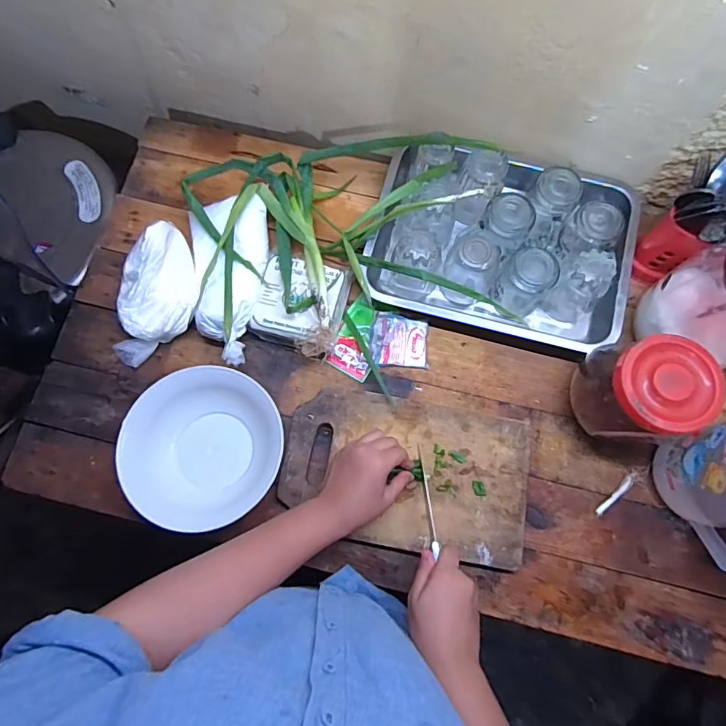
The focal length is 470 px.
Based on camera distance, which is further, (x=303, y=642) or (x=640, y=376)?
(x=640, y=376)

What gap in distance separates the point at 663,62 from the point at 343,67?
0.37 m

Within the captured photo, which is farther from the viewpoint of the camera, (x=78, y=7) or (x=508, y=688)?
(x=508, y=688)

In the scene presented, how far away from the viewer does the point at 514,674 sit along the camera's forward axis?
3.904 feet

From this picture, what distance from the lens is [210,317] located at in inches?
23.34

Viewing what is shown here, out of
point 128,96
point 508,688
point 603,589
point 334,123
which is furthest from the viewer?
point 508,688

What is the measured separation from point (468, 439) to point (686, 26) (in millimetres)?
481

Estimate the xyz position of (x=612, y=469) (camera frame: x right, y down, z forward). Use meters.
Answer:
(0.317, 0.136, 0.596)

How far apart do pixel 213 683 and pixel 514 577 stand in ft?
1.34

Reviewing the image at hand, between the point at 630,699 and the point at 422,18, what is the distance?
1.50m

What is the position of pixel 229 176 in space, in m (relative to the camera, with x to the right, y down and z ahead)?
(-0.197, -0.273, 0.695)

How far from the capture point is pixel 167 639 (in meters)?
0.39

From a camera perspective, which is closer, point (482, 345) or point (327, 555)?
point (327, 555)

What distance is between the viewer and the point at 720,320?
0.59 meters

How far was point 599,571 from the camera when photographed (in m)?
0.56

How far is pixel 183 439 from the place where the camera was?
0.60 meters

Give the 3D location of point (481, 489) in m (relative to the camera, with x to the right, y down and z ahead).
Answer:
(0.145, 0.156, 0.575)

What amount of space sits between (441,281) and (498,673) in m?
1.10

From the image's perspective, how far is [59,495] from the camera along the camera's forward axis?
59.4cm

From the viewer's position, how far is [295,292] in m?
0.62

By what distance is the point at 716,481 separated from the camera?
0.47m

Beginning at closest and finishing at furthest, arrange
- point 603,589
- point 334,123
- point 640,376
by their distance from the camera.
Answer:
1. point 640,376
2. point 603,589
3. point 334,123

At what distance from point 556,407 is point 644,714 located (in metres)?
1.05
